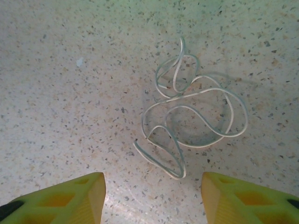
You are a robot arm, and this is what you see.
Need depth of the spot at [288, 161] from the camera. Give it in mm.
119 millimeters
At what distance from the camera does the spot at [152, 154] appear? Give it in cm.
14.8 centimeters
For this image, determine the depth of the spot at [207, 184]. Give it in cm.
8.4 centimeters
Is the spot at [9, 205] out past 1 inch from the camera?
yep
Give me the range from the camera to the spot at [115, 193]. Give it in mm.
153 millimeters
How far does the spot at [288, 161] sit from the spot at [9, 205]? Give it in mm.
151 millimeters
